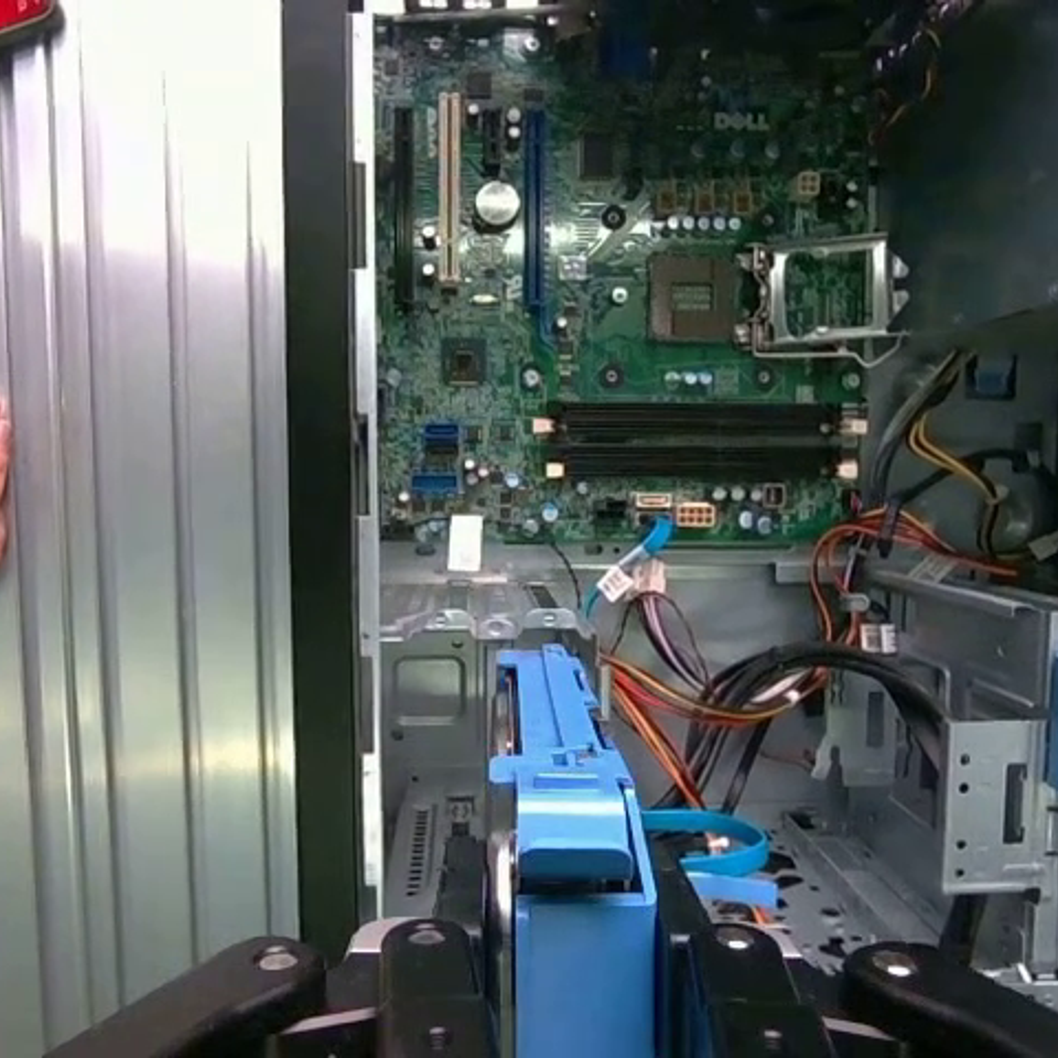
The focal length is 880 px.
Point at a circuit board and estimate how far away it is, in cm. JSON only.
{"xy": [571, 208], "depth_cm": 41.5}
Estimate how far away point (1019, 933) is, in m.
0.307
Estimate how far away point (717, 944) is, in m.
0.109
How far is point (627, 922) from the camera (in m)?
0.127
